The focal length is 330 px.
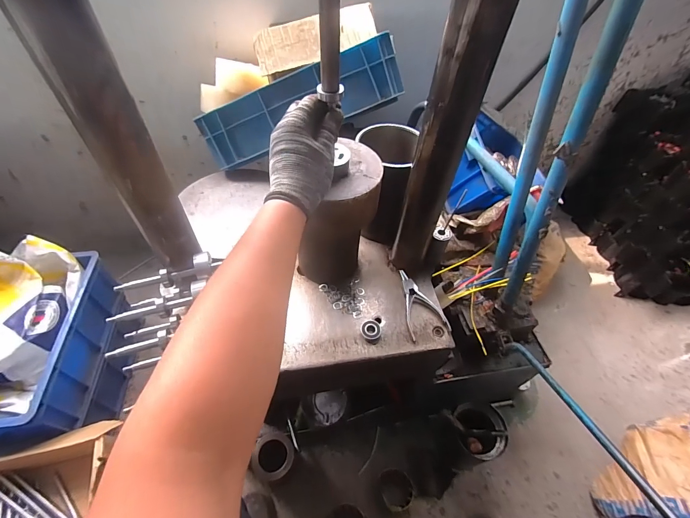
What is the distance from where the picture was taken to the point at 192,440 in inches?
8.18

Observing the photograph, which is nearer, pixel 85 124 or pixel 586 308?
pixel 85 124

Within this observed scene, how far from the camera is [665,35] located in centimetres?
103.5

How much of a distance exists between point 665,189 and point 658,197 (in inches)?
1.42

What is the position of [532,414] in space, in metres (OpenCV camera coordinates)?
(0.505, 0.418, 0.888)

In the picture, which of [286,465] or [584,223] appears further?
[584,223]

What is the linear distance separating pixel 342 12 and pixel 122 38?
0.52 meters

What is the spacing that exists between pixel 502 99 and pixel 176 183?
108.2 cm

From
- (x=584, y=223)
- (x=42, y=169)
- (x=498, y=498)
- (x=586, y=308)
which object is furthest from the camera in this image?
(x=584, y=223)

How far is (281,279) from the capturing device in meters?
0.33

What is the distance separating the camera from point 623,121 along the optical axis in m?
1.16

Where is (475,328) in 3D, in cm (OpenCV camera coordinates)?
(25.6, 13.7, 64.9)

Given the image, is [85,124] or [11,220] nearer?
[85,124]

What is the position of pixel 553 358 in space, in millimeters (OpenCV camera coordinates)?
(659, 316, 1046)

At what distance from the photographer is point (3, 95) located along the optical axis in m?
0.83

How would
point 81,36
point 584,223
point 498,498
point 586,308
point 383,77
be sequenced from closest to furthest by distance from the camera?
point 81,36 → point 383,77 → point 498,498 → point 586,308 → point 584,223

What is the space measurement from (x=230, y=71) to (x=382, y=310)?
64.7 cm

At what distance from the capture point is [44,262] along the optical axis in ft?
2.53

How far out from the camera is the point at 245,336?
0.26 metres

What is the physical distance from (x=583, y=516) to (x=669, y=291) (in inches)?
31.62

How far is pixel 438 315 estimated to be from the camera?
57.0 centimetres

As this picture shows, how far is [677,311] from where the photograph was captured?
3.765 feet

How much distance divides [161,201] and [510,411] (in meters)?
0.97
